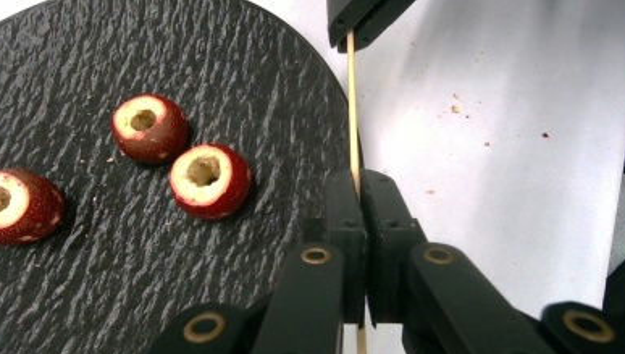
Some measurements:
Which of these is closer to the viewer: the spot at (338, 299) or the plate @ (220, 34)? The spot at (338, 299)
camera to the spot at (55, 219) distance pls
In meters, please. 0.144 meters
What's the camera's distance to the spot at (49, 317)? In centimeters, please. 13.5 centimeters
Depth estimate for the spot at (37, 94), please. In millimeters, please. 168 millimeters
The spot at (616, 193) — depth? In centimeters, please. 15.4 centimeters
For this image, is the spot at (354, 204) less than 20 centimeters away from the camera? Yep
